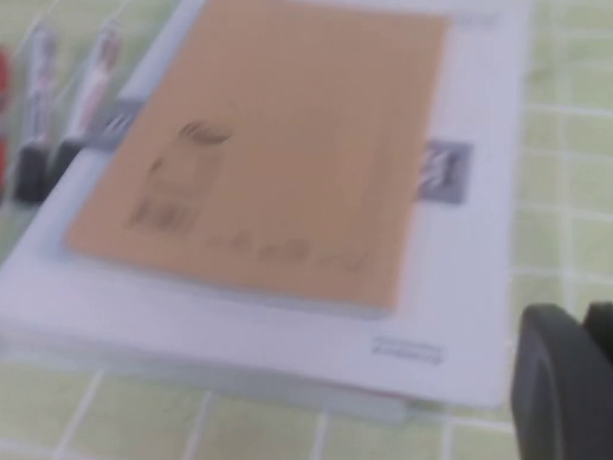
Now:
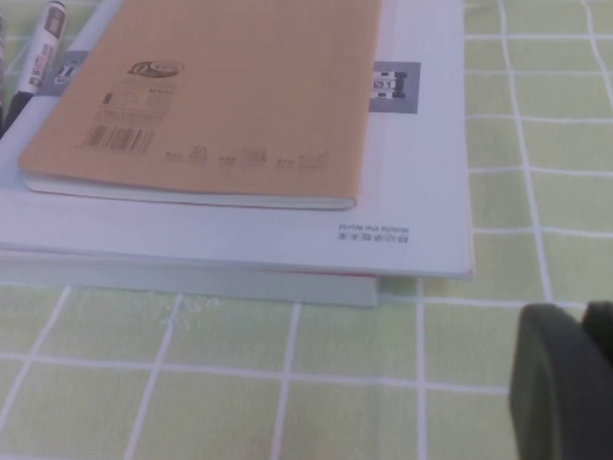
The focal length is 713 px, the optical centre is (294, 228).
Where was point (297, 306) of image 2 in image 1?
[324, 417]
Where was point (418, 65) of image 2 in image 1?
[470, 148]
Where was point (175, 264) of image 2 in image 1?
[208, 362]
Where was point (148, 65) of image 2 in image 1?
[199, 127]
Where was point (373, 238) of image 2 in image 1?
[407, 355]
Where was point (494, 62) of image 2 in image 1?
[548, 139]
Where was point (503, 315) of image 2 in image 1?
hidden
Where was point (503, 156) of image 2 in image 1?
[547, 257]
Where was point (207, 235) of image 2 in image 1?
[242, 335]
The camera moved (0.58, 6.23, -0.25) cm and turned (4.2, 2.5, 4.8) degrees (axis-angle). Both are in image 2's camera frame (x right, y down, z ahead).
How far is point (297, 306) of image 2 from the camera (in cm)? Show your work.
Match in image 1: (324, 417)
Lens distortion: small
Without the rotation = (324, 417) rotated by (-4.2, -2.5, -4.8) degrees = (311, 472)
Disparity in y = 472 - 306 = 166 px
Pixels from centre = 472 - 228 = 244 px
Depth = (focal length * move down - pixels from centre * move ahead) / disparity = (713 * 6.23 - 244 * (-0.25)) / 166 = (4441.99 - (-61)) / 166 = 4502.99 / 166 = 27.1 cm
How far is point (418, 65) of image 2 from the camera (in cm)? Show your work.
Match in image 1: (470, 148)
Lens distortion: small
Without the rotation = (470, 148) rotated by (-4.2, -2.5, -4.8) degrees = (431, 188)
Disparity in y = 188 - 65 = 123 px
Pixels from centre = 188 - 228 = -40 px
Depth = (focal length * move down - pixels from centre * move ahead) / disparity = (713 * 6.23 - (-40) * (-0.25)) / 123 = (4441.99 - 10) / 123 = 4431.99 / 123 = 36.0 cm
